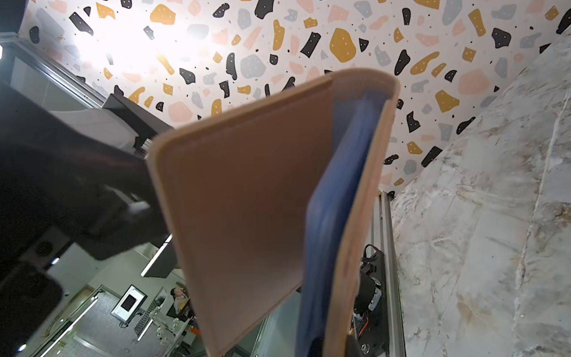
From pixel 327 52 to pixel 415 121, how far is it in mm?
248

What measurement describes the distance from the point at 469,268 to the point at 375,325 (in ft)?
0.555

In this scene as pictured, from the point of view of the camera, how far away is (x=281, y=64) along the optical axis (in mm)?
703

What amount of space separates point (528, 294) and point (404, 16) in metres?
0.529

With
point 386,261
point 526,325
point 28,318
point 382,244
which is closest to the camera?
point 28,318

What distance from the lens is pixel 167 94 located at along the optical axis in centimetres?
80.7

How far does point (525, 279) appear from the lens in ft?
0.915

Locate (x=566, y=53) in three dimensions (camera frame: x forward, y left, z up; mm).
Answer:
(420, -454, 190)

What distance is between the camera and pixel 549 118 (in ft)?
1.235

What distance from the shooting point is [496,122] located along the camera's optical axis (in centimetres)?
48.3

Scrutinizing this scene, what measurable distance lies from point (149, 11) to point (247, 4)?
0.753ft

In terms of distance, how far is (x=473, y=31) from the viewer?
55.8 centimetres

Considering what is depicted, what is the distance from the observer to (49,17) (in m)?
0.805

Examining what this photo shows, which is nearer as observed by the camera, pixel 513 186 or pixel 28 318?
pixel 28 318

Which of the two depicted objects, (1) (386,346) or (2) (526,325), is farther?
(1) (386,346)

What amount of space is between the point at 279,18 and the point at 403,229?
1.614ft

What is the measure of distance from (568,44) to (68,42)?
1053 mm

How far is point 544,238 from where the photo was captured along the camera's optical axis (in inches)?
11.14

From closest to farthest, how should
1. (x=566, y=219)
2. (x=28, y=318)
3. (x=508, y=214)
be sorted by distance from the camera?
1. (x=28, y=318)
2. (x=566, y=219)
3. (x=508, y=214)

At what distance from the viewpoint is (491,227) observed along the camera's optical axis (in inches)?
14.15

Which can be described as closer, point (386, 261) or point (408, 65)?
point (386, 261)

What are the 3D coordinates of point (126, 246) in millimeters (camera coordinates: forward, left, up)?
(134, 63, -26)

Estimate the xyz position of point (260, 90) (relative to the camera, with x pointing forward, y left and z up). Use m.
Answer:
(0.741, 0.053, 0.196)
